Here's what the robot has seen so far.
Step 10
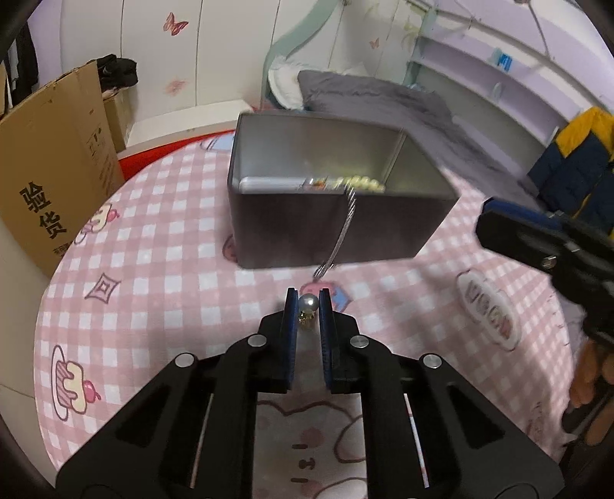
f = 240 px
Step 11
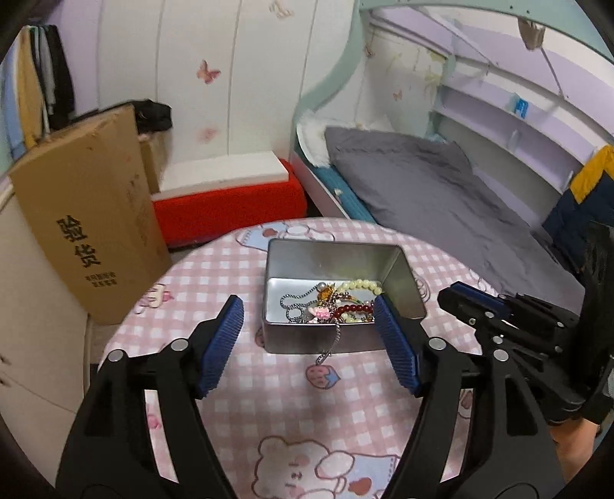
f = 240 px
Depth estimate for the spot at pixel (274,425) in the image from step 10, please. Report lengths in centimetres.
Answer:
approximately 9.2 cm
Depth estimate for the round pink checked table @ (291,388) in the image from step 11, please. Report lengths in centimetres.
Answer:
approximately 18.3 cm
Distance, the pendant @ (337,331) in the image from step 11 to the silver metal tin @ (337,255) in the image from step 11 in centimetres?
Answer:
approximately 9.4 cm
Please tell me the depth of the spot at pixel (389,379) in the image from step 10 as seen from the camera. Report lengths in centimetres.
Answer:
approximately 5.8 cm
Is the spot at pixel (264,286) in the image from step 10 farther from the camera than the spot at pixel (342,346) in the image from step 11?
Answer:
no
